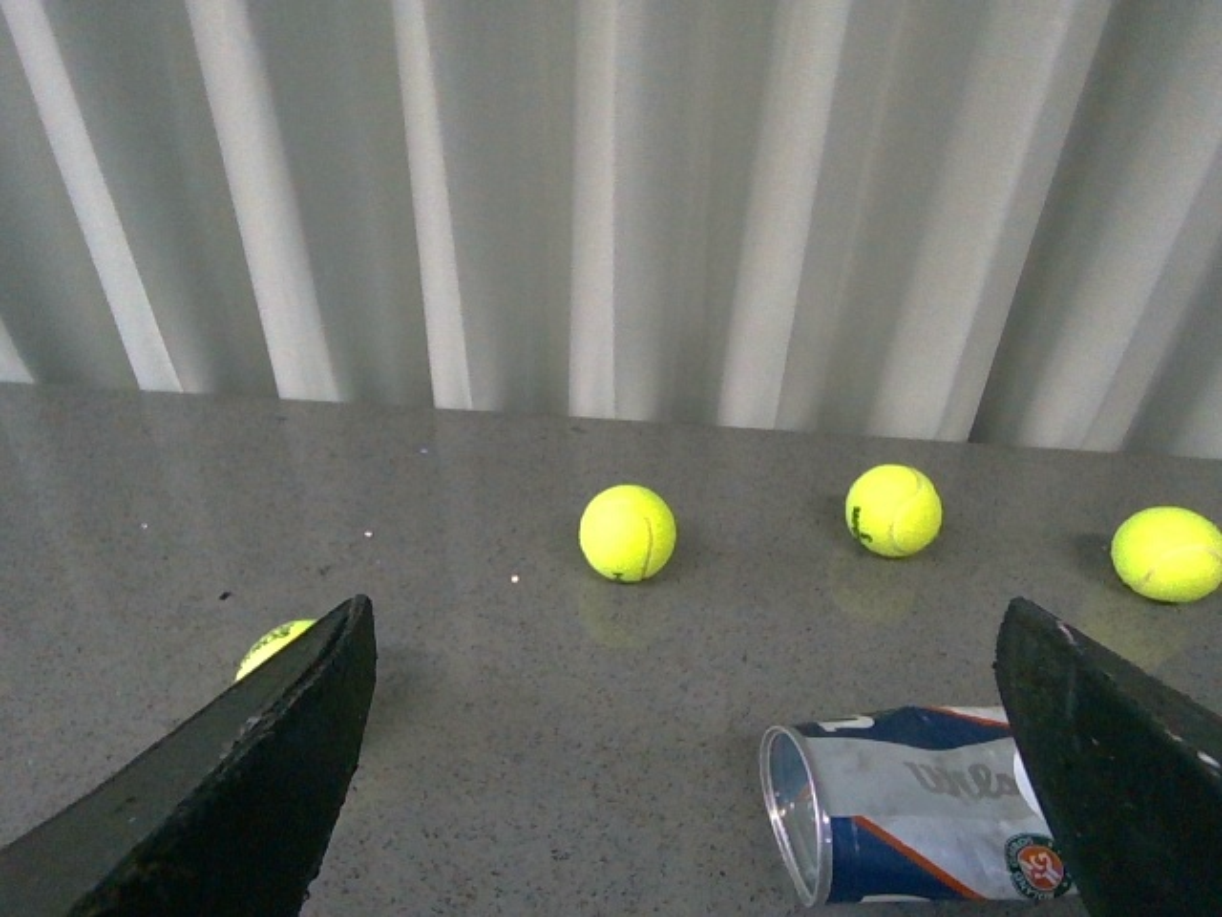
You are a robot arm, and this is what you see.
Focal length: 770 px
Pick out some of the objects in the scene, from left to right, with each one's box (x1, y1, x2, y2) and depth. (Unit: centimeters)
yellow tennis ball: [579, 483, 678, 583], 51.2 cm
yellow tennis ball: [846, 464, 943, 558], 55.2 cm
yellow tennis ball: [1111, 506, 1222, 602], 51.8 cm

